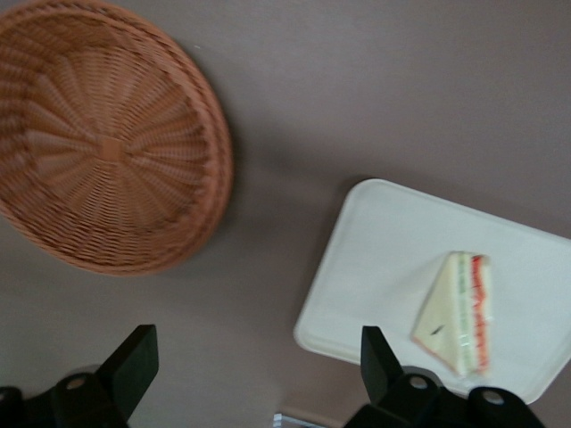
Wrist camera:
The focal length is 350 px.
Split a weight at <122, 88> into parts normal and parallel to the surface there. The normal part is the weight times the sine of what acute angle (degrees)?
89
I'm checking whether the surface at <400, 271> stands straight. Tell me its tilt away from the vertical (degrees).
90
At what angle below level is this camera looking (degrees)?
70
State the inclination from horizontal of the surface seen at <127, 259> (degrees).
56
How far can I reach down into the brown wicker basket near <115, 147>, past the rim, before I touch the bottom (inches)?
1.8
